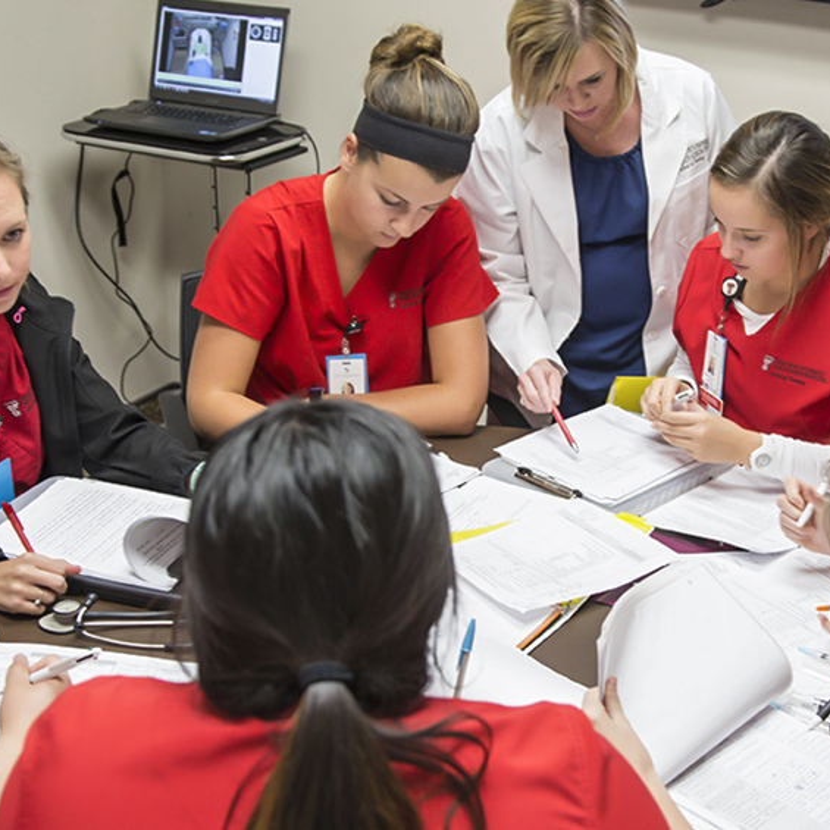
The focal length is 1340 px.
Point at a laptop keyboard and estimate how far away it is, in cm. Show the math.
Location: (188, 113)
Opposite edges: (122, 107), (256, 116)
Size in pixels = sqrt((256 - 122)^2 + (116 - 107)^2) = 134 px
True size: about 31.7 cm
Distance from the camera = focal length * true size / size in pixels = 1340 * 31.7 / 134 = 317.0 cm
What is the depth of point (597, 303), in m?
2.41
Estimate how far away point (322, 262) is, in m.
2.04
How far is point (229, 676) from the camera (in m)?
1.00
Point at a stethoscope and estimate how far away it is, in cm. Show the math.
Location: (106, 619)
Opposite edges: (40, 617), (191, 645)
Size in pixels = sqrt((191 - 40)^2 + (645 - 617)^2) = 154 px
True size: about 17.4 cm
Distance from the camera = focal length * true size / size in pixels = 1340 * 17.4 / 154 = 151.4 cm
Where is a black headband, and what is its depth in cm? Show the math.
Location: (413, 140)
Opposite edges: (359, 124), (469, 159)
Size in pixels = sqrt((469 - 359)^2 + (159 - 124)^2) = 115 px
True size: about 16.4 cm
Distance from the camera = focal length * true size / size in pixels = 1340 * 16.4 / 115 = 191.1 cm
